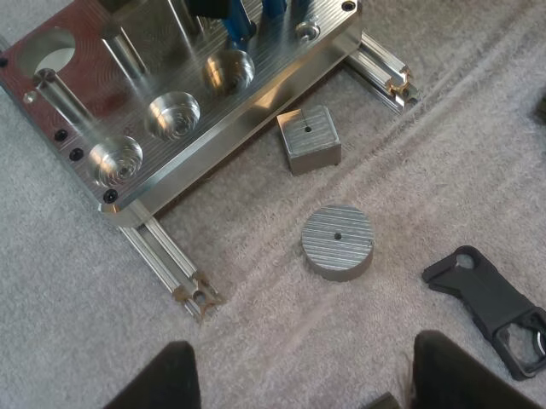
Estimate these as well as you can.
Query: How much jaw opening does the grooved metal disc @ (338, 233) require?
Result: 48 mm or so.
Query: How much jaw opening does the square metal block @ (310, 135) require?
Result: 39 mm or so.
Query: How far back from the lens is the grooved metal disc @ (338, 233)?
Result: About 357 mm.
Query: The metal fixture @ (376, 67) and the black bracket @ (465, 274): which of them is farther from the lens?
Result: The metal fixture.
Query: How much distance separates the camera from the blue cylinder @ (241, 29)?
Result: It's about 387 mm away.
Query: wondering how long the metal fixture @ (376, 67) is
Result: Looks like 61 mm.
